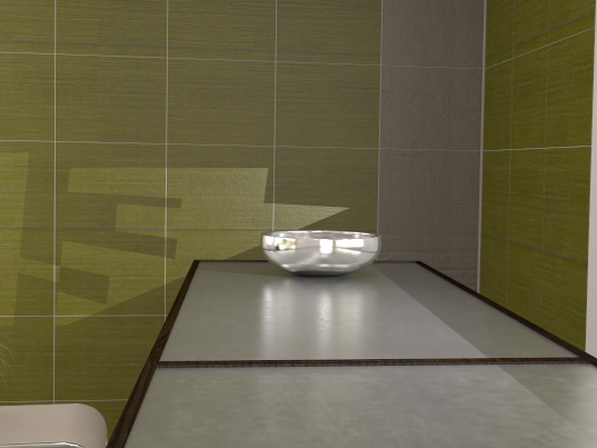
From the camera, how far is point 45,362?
16.0ft

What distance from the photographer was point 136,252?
4881 mm

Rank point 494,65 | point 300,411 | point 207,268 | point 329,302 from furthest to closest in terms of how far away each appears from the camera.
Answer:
point 494,65
point 207,268
point 329,302
point 300,411

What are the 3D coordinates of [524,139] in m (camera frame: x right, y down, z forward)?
(0.98, -0.37, 4.21)

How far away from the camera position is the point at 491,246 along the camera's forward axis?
4746mm

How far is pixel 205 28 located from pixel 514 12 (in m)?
1.49

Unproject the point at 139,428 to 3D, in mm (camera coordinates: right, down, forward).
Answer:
(-170, 220, 1082)

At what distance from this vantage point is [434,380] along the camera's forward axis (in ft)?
4.32

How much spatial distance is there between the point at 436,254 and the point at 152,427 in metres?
3.98

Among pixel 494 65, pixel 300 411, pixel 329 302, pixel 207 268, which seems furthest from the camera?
pixel 494 65

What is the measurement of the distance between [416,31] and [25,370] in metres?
2.53

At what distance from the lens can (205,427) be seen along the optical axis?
1085 mm

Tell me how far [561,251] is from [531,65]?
88 cm

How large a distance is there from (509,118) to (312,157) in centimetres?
101

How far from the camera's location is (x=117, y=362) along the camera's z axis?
4908 millimetres

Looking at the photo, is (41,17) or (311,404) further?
(41,17)

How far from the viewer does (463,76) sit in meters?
4.92

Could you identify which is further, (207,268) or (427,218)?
(427,218)

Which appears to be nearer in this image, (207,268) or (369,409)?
(369,409)

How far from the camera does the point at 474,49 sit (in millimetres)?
4913

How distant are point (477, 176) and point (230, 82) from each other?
1.32 metres

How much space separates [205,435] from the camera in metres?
1.05

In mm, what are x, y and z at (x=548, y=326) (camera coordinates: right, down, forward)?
(991, 406, 3848)
